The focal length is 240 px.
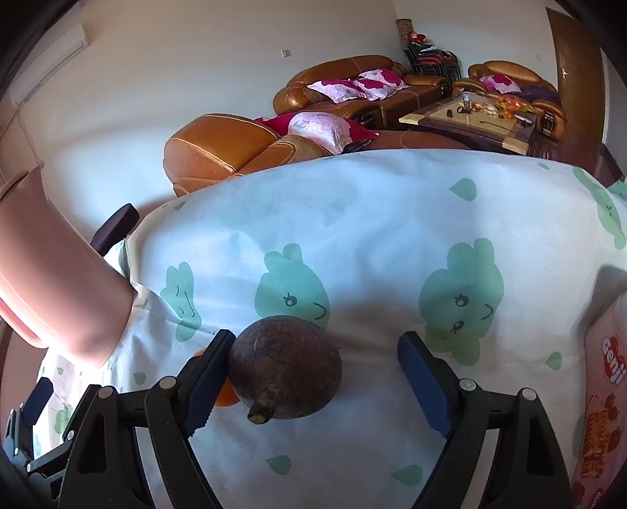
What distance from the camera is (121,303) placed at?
8.00 inches

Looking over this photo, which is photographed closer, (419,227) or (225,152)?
(419,227)

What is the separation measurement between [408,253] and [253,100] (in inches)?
96.93

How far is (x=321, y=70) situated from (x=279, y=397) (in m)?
2.754

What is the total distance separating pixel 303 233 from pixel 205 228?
0.072 meters

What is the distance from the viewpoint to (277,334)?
0.313 ft

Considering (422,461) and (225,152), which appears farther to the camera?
(225,152)

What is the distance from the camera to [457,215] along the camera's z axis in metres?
0.094

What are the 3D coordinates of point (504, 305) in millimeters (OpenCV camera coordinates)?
(96, 18, 94)

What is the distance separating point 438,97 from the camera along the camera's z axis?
2.080 m

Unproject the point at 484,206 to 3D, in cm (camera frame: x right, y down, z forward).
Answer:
(7.8, -3.0, 8.9)

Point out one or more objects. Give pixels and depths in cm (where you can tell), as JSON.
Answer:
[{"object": "stub stem", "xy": [261, 412], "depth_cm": 7.6}, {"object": "pink printed carton", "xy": [606, 392]}]

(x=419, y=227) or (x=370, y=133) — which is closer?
(x=419, y=227)

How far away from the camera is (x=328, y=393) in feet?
0.307

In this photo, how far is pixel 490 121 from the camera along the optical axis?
0.950 m

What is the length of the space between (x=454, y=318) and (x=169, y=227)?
0.208 metres

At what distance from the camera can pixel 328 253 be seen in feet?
0.392

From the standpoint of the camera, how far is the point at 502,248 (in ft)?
0.288
